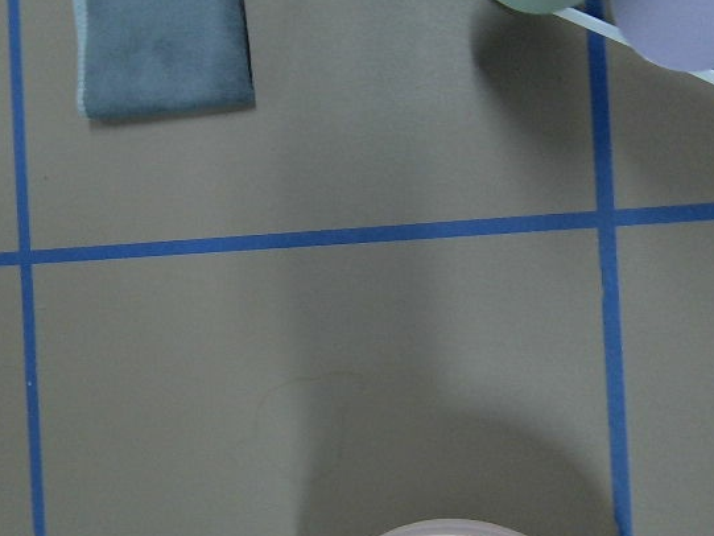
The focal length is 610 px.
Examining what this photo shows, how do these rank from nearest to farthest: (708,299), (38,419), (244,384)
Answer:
(708,299)
(244,384)
(38,419)

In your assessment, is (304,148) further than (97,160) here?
No

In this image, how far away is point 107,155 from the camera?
42.9 centimetres

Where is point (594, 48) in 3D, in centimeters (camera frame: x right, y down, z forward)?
(14.2, -13.1, 37.3)

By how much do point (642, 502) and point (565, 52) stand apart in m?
0.27

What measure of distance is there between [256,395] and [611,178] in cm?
26.3

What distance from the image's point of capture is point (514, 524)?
381 mm

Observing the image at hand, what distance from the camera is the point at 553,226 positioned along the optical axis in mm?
377

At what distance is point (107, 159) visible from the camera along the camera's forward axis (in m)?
0.43

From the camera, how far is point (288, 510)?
40.7 cm

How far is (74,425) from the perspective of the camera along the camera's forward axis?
43.5 centimetres

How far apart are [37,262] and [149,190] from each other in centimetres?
10.3

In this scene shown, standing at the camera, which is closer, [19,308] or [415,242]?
[415,242]

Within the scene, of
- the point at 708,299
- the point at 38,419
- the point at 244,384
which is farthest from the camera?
the point at 38,419

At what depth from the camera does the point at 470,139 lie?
38.6cm

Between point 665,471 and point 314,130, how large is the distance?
0.30 m

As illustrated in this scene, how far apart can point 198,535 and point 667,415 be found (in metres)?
0.31

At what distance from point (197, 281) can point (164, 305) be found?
0.03m

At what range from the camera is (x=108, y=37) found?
1.378ft

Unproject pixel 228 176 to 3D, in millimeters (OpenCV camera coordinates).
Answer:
(-87, -62, 414)

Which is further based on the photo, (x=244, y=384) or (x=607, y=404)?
(x=244, y=384)

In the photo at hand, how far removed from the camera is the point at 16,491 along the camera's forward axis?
1.452 ft

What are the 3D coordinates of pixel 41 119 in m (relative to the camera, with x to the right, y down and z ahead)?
(-0.230, -0.109, 0.439)
